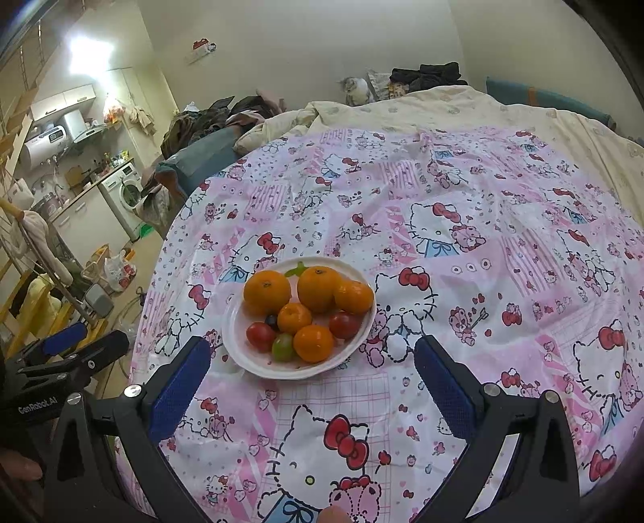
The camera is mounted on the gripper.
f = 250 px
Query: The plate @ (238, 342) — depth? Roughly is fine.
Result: 0.29 meters
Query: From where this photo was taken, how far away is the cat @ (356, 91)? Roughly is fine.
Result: 1.09 meters
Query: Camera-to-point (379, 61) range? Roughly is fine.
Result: 1.13 meters
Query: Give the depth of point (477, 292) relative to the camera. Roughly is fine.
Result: 0.25 meters
